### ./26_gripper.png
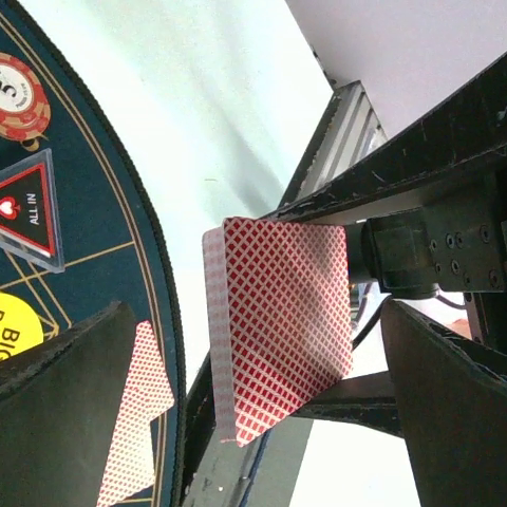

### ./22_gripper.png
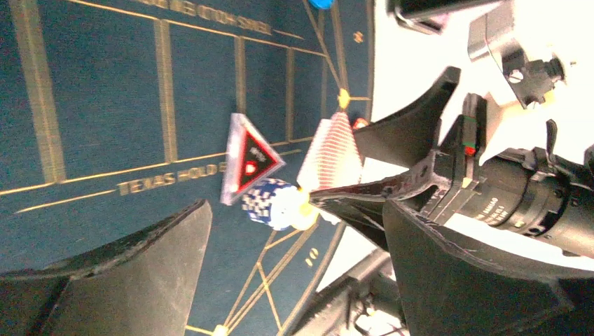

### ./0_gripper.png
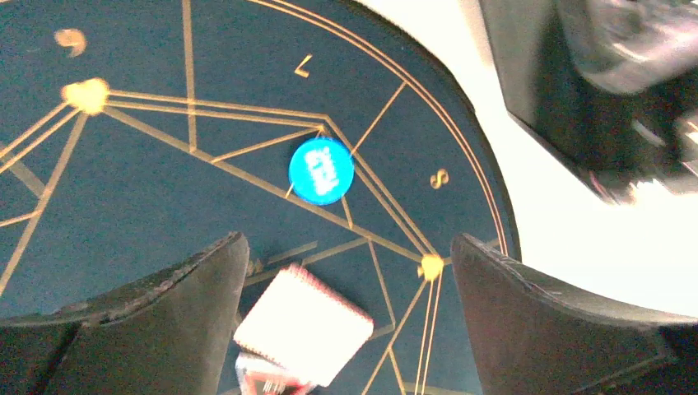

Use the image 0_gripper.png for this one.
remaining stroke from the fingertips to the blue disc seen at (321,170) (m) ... 0.11
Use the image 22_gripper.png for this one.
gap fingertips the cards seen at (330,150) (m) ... 0.11
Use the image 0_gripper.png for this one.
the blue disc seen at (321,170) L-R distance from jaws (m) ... left by 0.02
